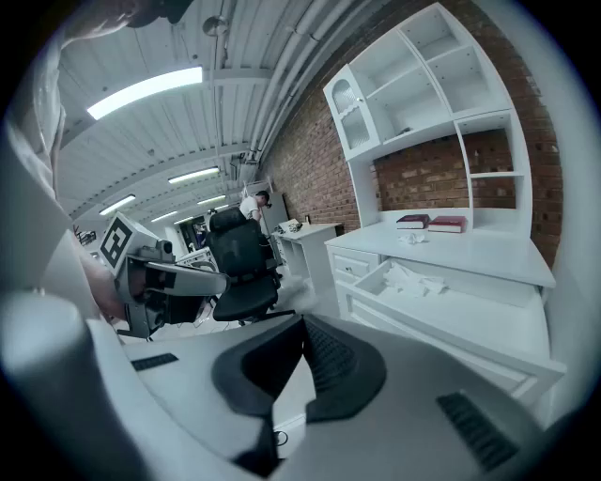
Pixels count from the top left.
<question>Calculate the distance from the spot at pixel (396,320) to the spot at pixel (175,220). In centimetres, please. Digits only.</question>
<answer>569.6</answer>
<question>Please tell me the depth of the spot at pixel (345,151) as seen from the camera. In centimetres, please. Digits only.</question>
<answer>89.9</answer>
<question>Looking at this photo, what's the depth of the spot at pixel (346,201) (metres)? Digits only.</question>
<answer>1.485</answer>
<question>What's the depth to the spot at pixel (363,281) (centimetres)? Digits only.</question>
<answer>47.9</answer>
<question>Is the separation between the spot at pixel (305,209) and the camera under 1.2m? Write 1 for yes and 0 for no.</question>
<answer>0</answer>
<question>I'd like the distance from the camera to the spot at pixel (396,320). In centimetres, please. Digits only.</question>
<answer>27.5</answer>
